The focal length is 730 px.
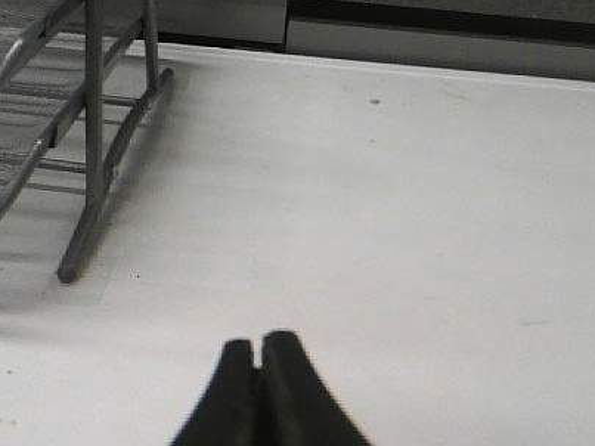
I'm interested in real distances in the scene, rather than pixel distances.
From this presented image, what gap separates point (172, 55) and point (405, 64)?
215 mm

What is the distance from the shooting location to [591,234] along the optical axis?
0.468m

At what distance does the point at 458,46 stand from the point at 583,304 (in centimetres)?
32.6

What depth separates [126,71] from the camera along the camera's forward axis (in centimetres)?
56.5

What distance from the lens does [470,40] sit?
660 millimetres

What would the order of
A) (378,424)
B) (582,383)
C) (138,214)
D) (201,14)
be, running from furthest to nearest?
(201,14), (138,214), (582,383), (378,424)

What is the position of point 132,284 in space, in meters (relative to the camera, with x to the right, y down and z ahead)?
(-0.088, 0.033, 0.384)

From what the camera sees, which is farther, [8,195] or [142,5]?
[142,5]

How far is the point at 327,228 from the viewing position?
446 mm

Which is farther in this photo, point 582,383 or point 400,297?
point 400,297

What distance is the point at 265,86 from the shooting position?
60.9 cm

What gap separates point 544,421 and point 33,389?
227 millimetres

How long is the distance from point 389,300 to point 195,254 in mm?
111

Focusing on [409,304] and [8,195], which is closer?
[8,195]

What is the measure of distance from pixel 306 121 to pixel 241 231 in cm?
15.8

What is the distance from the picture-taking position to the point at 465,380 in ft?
1.158

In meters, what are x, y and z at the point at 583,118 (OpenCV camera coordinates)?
(0.232, -0.085, 0.608)

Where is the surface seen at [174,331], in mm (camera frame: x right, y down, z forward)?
(-61, 54, 359)

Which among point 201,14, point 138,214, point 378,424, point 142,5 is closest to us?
point 378,424

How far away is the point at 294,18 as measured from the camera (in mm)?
658

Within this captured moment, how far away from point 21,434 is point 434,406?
18.0cm

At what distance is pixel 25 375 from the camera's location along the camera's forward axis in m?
0.326

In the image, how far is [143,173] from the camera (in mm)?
478
